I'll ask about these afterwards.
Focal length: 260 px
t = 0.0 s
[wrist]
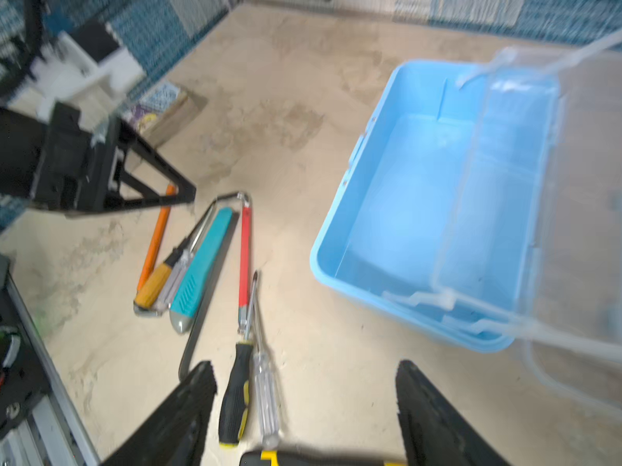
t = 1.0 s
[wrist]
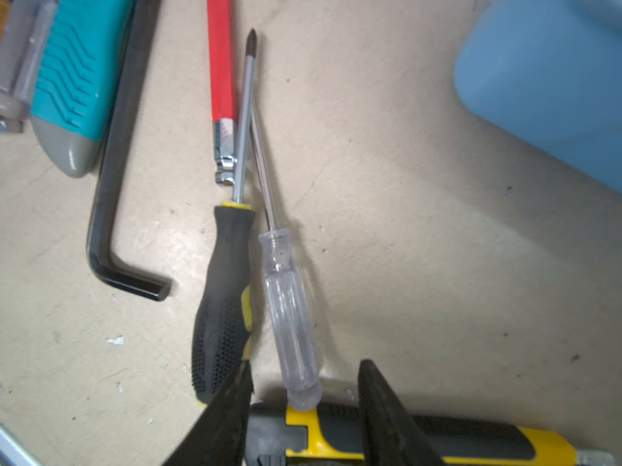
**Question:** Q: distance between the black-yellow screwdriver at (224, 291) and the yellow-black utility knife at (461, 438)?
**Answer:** 12 cm.

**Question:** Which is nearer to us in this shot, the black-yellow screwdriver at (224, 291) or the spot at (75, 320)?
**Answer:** The black-yellow screwdriver at (224, 291).

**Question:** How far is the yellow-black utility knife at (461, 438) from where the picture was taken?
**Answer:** 11 cm.

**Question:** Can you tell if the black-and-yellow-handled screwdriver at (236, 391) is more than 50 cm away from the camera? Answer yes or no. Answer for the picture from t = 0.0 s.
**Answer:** No.

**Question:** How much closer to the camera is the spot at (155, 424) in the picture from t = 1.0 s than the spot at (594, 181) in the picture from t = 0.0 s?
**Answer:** 14 cm.

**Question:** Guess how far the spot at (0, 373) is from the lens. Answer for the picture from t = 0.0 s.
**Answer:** 32 cm.

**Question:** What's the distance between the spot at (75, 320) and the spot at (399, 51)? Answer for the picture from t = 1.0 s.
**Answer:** 21 cm.

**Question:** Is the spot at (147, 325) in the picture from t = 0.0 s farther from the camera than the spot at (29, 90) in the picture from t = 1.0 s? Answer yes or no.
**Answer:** Yes.

